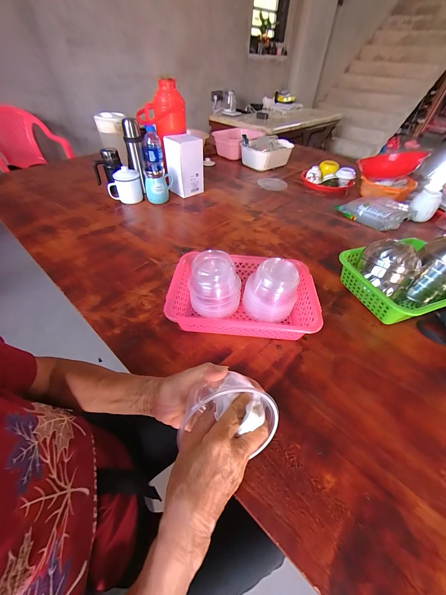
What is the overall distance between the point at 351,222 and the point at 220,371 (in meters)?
0.870

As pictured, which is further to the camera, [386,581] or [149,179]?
[149,179]

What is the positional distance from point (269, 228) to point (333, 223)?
0.262m

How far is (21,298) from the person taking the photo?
1.486 metres

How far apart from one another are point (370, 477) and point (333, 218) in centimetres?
82.4

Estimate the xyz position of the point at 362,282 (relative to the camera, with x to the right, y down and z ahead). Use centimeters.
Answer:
(32.9, -3.6, 54.4)

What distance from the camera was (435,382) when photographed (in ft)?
1.453

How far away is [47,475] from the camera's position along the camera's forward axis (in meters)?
0.236

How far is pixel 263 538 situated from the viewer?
0.373 metres

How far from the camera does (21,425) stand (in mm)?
232

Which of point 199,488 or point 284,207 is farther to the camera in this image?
point 284,207

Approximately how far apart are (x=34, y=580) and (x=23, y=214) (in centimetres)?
104.8

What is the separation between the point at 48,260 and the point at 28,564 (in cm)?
68.0

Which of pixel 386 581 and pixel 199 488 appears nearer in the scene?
pixel 199 488

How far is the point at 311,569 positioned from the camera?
0.274 m

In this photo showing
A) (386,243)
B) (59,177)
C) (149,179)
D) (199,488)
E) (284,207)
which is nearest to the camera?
(199,488)

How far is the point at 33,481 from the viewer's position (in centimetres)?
22.1

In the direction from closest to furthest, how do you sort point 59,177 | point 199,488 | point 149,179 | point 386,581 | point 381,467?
point 199,488 → point 386,581 → point 381,467 → point 149,179 → point 59,177

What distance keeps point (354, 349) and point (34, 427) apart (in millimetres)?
538

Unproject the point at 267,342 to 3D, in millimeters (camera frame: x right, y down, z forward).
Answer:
(94, 96, 488)

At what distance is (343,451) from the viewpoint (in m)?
0.360

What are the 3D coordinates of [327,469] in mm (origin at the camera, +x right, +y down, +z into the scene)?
(156, 256, 344)

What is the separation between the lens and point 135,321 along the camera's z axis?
0.519 meters
